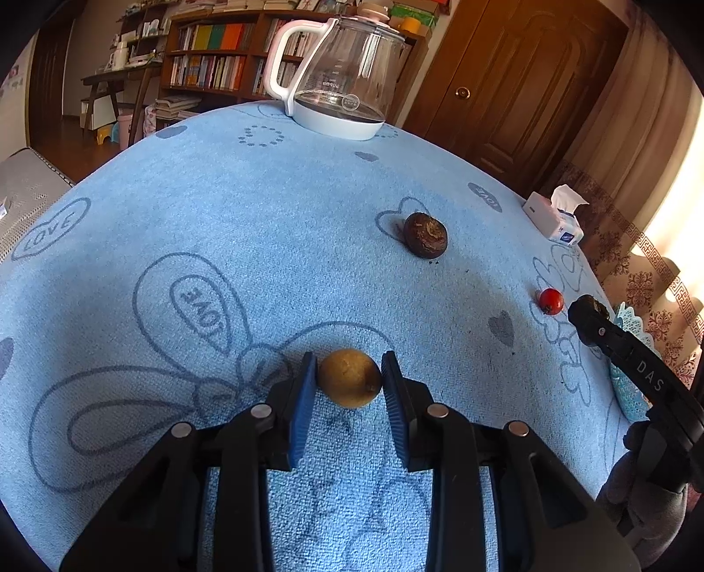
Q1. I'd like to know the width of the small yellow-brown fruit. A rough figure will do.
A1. ~25 millimeters

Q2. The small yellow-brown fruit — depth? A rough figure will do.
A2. ~105 millimeters

